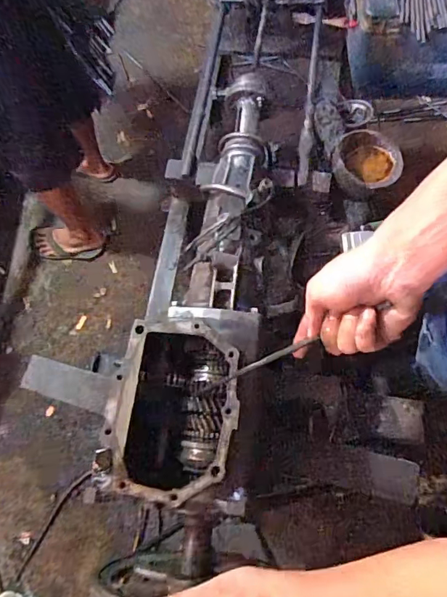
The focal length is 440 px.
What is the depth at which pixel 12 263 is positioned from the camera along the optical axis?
153.6cm

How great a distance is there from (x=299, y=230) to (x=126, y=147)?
1.103 m

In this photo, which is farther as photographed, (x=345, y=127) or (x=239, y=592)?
(x=345, y=127)

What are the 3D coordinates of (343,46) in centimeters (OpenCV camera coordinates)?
(27.0, -56.9, 91.3)

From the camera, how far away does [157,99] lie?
1.688 meters

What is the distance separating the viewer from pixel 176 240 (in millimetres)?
832

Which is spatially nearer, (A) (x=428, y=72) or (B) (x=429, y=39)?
(B) (x=429, y=39)

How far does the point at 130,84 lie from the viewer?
1.675 metres

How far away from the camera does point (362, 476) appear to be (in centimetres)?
127.2

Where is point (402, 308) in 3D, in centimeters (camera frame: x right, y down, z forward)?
(13.9, 0.7, 33.5)

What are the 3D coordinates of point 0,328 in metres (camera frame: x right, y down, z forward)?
(-0.695, 0.080, 1.507)

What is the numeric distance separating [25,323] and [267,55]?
1116 millimetres

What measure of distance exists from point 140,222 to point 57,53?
0.674 metres

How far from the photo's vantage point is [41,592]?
1.301m

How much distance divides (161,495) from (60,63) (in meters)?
1.563

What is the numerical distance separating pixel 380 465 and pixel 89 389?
90.0cm

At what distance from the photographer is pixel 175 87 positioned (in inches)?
65.78

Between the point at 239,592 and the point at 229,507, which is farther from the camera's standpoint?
the point at 229,507

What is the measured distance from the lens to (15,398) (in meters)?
1.450

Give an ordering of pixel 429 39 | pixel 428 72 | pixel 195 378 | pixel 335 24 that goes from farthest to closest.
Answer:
pixel 428 72
pixel 429 39
pixel 335 24
pixel 195 378

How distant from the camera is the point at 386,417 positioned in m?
1.102

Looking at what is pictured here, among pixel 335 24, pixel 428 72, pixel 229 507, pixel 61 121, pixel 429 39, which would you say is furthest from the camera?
pixel 61 121

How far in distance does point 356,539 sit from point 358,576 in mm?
903
